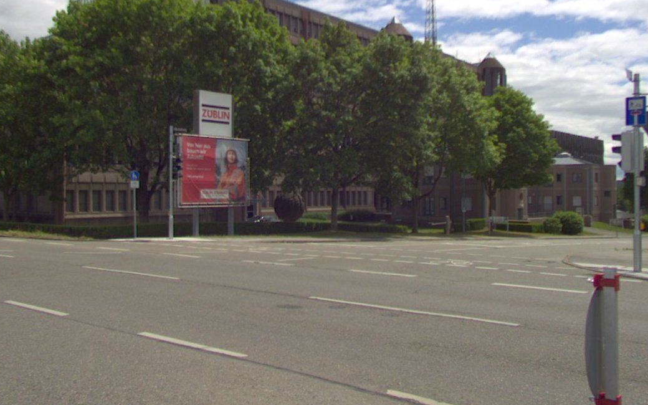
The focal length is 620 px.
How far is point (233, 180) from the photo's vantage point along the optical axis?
29999mm

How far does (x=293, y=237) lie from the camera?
97.2ft

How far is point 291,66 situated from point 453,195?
28.1 meters

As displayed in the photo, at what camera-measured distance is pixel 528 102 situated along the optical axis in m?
47.7

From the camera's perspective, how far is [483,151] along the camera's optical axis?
37863 millimetres

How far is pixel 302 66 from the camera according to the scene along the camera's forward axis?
32.6 metres

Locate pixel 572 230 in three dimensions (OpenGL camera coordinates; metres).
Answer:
(21.39, -2.31, -55.93)

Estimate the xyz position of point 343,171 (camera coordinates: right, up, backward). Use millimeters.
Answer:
(892, 1521, -30486)

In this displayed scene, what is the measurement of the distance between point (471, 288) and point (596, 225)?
6890cm

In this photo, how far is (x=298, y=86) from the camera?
3149 centimetres

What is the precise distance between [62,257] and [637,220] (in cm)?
7492

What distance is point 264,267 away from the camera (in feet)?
44.2

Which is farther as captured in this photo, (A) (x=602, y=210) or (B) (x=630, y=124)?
(A) (x=602, y=210)

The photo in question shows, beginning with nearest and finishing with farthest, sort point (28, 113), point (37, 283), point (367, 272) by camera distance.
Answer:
point (37, 283)
point (367, 272)
point (28, 113)

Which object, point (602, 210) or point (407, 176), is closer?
point (407, 176)

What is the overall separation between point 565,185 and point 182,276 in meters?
60.8

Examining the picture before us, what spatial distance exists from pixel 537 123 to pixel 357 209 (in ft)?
106

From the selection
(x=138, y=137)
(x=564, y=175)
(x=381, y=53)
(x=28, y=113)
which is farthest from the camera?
(x=564, y=175)

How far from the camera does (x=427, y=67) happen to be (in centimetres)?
3294

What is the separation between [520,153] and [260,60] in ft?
87.5

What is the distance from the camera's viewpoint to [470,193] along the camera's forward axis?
182ft

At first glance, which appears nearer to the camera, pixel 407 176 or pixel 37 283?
pixel 37 283

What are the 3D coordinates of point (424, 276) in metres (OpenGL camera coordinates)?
(1.90, -1.37, -12.14)
